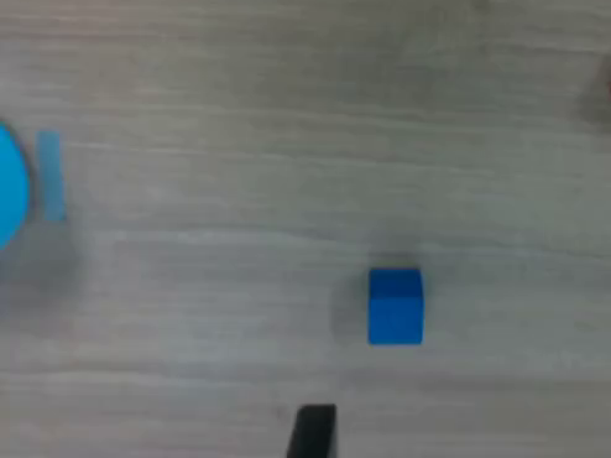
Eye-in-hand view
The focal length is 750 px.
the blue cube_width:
0.024 meters
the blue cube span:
0.035 meters
